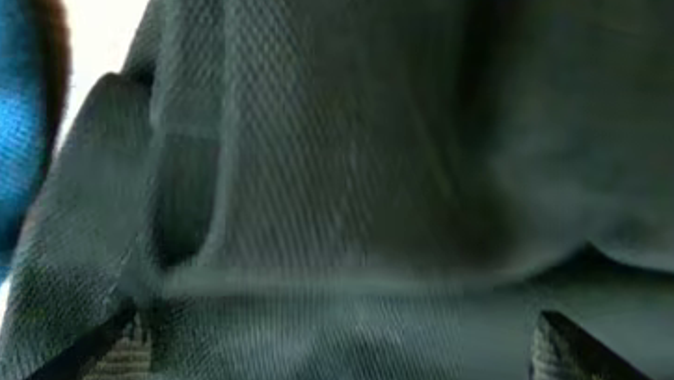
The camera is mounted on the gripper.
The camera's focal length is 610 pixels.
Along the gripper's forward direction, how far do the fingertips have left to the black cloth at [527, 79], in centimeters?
1.8
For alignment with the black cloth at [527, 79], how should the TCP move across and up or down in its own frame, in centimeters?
right by 2.9 / up by 3.7
